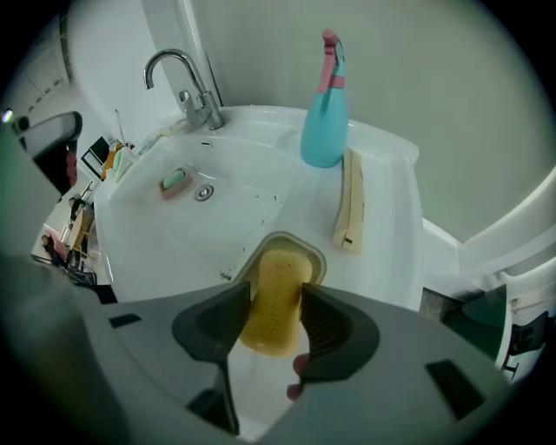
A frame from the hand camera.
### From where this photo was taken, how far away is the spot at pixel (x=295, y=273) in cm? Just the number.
9.6

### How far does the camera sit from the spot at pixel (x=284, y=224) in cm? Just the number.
18.0

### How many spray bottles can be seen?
There is one spray bottle.

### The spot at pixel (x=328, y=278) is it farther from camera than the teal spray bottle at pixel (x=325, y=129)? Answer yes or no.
no

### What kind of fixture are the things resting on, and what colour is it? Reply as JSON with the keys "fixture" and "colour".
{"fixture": "sink", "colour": "white"}

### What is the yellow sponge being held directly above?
a small shallow tray

